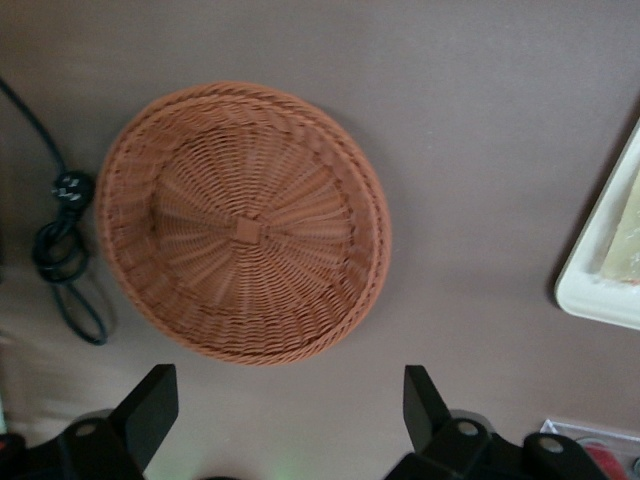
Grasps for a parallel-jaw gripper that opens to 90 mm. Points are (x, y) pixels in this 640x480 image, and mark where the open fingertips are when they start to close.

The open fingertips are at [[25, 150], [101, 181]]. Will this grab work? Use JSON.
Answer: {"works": false, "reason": "slips"}

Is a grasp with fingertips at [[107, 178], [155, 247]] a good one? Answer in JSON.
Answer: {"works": false, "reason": "misses"}

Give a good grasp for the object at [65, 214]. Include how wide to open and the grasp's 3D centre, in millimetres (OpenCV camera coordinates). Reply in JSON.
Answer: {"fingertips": [[28, 224], [101, 246]], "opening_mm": 87, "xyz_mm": [-299, -11, 447]}

